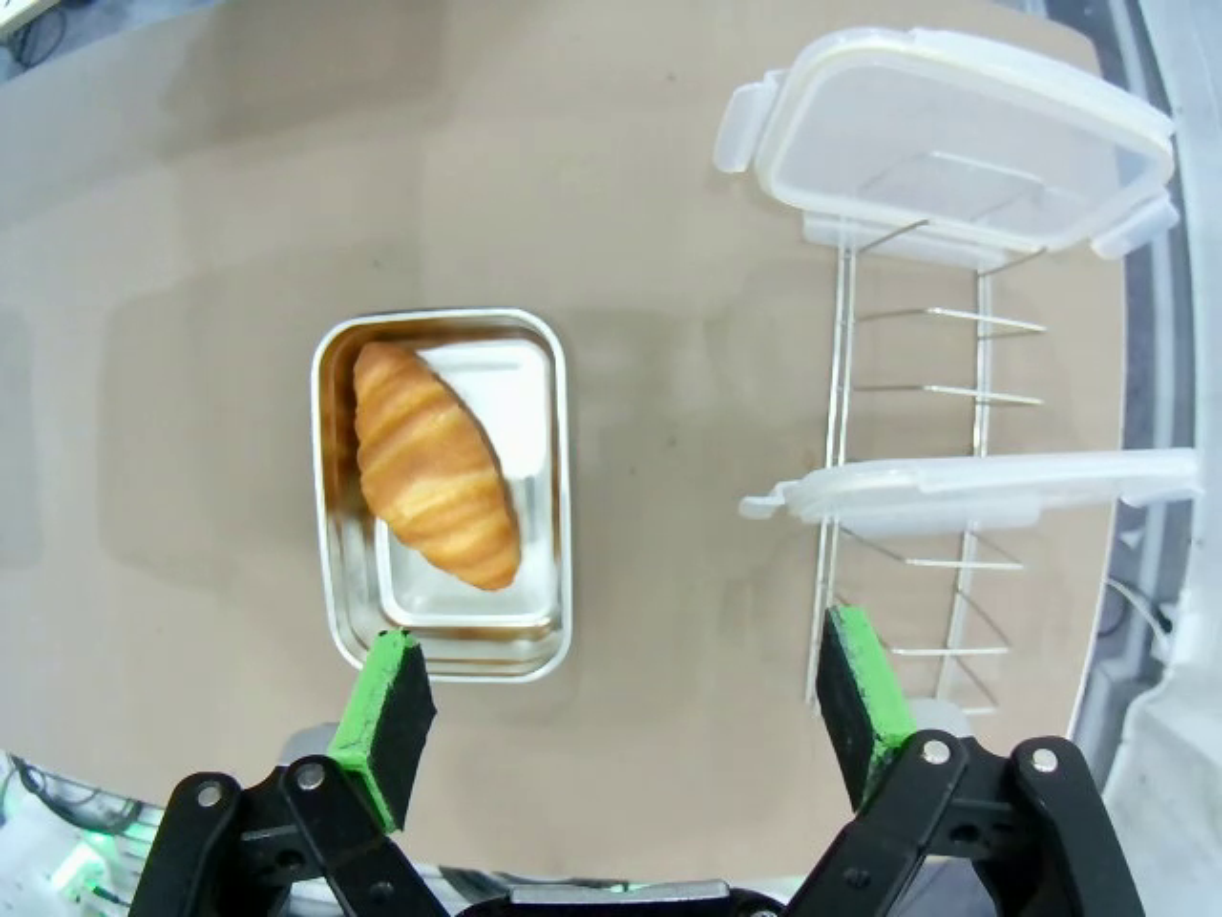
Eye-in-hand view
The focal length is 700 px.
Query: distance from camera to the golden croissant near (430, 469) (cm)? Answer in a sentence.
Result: The golden croissant near (430, 469) appears at a camera distance of 33 centimetres.
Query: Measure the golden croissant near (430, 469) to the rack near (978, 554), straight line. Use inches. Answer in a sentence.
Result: The real-world distance between the golden croissant near (430, 469) and the rack near (978, 554) is approximately 13 inches.
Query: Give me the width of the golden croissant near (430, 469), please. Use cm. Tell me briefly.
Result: In reality, the golden croissant near (430, 469) is 7 centimetres wide.
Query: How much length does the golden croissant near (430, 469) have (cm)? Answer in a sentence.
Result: Lengthwise, the golden croissant near (430, 469) comes in at around 13 centimetres.
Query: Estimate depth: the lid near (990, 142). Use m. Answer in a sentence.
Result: The estimated depth of the lid near (990, 142) from the camera is 0.24 metres.
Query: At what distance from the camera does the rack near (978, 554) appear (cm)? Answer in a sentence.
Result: The rack near (978, 554) has a depth from the camera of 38 centimetres.
